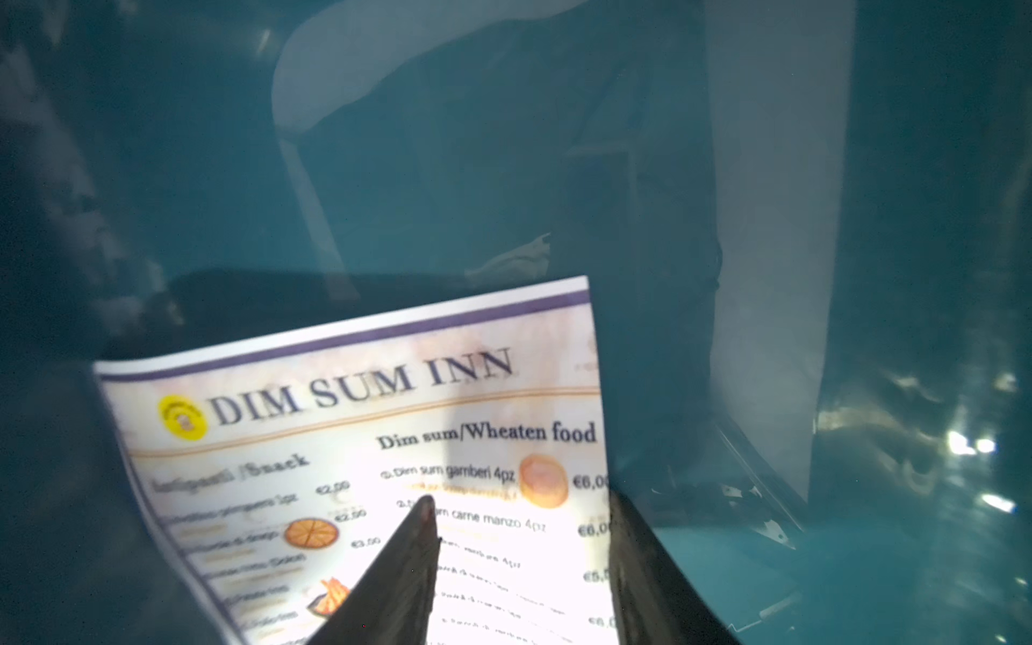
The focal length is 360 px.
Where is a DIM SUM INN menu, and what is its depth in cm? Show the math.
Position in the image: (288, 437)
Endpoints: (154, 538), (605, 458)
Size in pixels = √((605 - 154)² + (538 - 458)²) = 458 px
Actual size ≈ 13.1 cm
Distance from the camera = focal length · actual size / size in pixels = 360 · 13.1 / 458 = 10.3 cm
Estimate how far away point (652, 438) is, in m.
0.092
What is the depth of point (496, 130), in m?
0.072
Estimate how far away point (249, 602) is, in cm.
11.2
